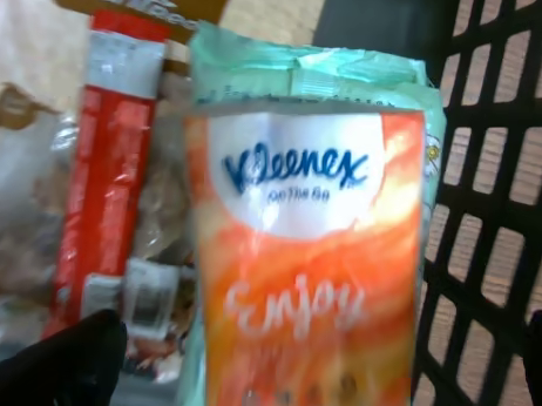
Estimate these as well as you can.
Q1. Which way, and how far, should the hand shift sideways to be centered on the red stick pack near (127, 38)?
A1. 8.2 cm to the left

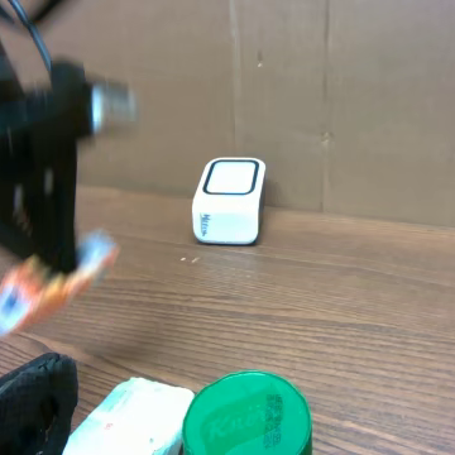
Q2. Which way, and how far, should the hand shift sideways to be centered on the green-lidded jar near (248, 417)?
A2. 1.2 cm to the left

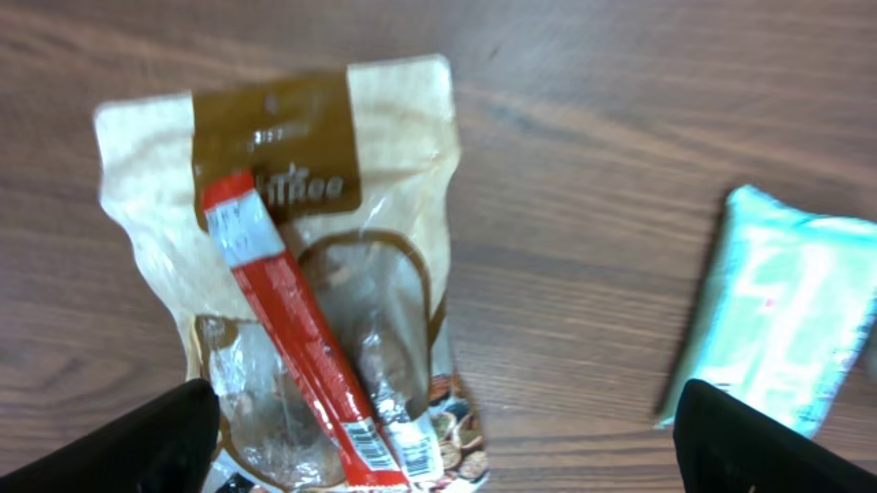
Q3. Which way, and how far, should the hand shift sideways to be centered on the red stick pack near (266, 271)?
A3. 6.9 cm to the left

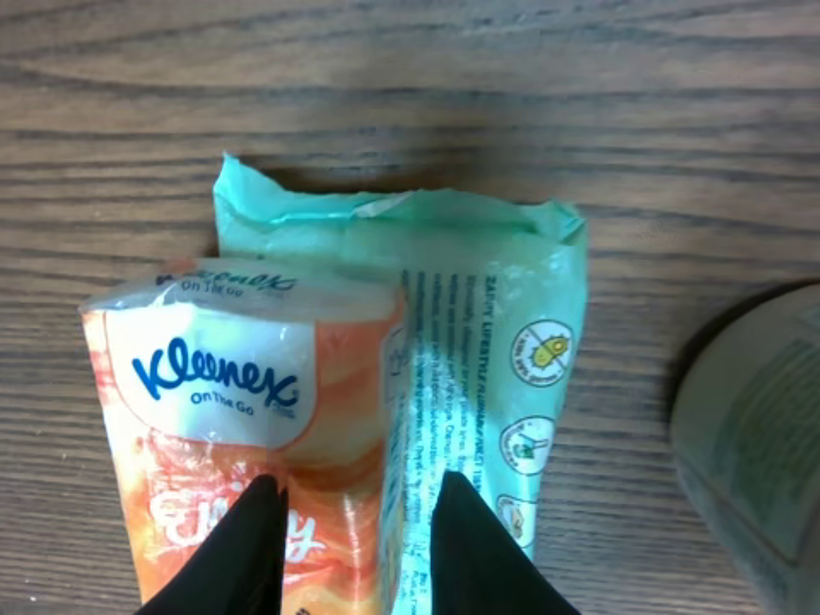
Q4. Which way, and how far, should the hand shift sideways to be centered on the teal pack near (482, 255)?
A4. 2.5 cm to the right

